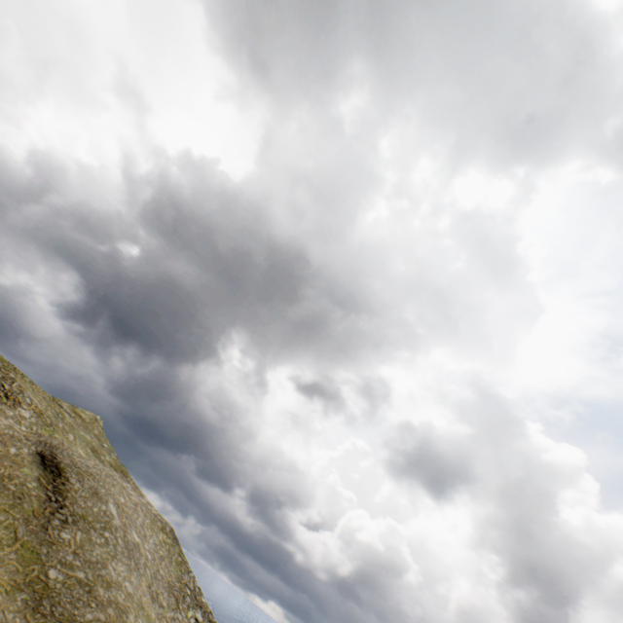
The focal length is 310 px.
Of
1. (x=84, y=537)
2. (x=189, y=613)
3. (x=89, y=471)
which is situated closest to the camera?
(x=84, y=537)

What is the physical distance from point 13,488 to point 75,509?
5.27m

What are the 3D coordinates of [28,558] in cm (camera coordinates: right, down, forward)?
(-1745, 1522, 1922)

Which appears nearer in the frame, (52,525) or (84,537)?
(52,525)

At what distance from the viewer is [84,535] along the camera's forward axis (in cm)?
2433

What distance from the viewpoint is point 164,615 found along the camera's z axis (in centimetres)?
3011

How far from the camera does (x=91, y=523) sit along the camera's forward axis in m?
26.4

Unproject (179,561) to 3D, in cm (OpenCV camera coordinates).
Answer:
(-1711, 3239, 4041)

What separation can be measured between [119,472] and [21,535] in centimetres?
3443

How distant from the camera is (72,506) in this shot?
26.2 m

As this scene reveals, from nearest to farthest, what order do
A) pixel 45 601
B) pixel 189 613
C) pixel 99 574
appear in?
1. pixel 45 601
2. pixel 99 574
3. pixel 189 613

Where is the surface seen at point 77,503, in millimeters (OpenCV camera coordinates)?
(-20257, 16635, 26953)

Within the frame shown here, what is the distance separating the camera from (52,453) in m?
30.5

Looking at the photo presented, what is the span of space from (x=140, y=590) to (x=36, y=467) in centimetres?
1393

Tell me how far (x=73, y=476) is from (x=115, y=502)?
195 inches

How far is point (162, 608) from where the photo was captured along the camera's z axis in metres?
30.4

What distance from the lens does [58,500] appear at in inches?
1002

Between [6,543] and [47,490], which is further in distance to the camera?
[47,490]

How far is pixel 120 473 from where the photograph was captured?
50.4 m

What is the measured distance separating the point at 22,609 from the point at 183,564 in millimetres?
29757

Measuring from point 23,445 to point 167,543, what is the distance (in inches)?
934

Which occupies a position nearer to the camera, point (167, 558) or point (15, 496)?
point (15, 496)

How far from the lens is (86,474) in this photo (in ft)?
102
